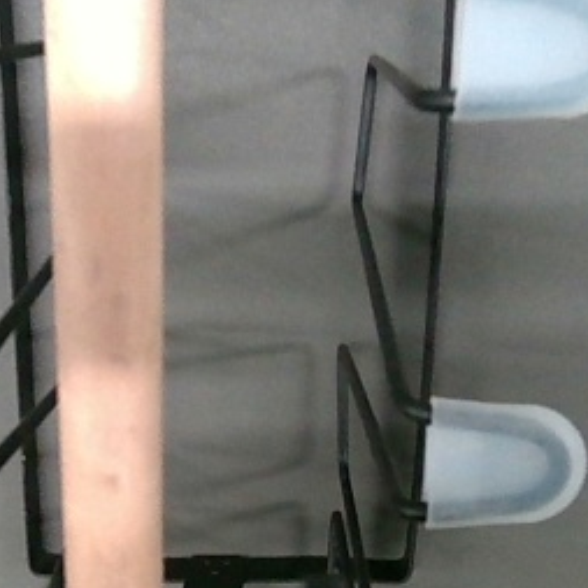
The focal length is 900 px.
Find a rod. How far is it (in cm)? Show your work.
Pixel: (101, 226)
Endpoints: (54, 316), (161, 316)
Size in the image = 161 - 54 = 107 px
Physical size ≈ 1.2 cm
Distance = focal length · physical size / size in the image = 900 · 1.2 / 107 = 10.1 cm
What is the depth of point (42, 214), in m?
0.28
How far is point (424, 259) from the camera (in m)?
0.28
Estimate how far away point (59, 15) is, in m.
0.09
